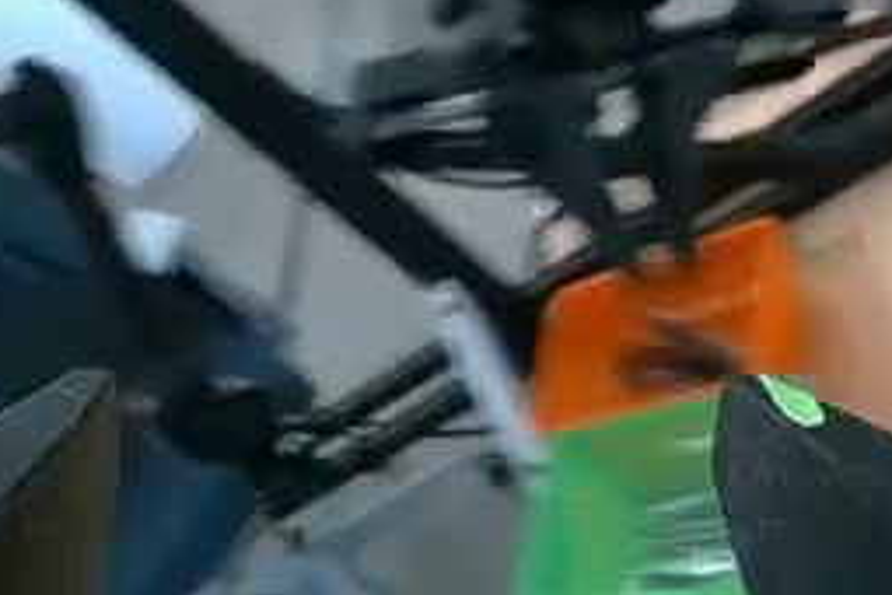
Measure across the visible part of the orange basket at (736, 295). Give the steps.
True size: about 16.3 cm
Edge pixels: (536, 356), (797, 290)
Size in the image = sqrt((797 - 536)^2 + (356 - 290)^2) = 269 px
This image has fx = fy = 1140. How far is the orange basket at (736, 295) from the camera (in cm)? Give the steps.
Depth = focal length * true size / size in the image = 1140 * 16.3 / 269 = 69.1 cm
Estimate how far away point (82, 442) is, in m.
0.09
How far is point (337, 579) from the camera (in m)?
2.02
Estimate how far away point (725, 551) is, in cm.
58.0
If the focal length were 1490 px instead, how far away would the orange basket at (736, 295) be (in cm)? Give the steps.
Depth = focal length * true size / size in the image = 1490 * 16.3 / 269 = 90.3 cm
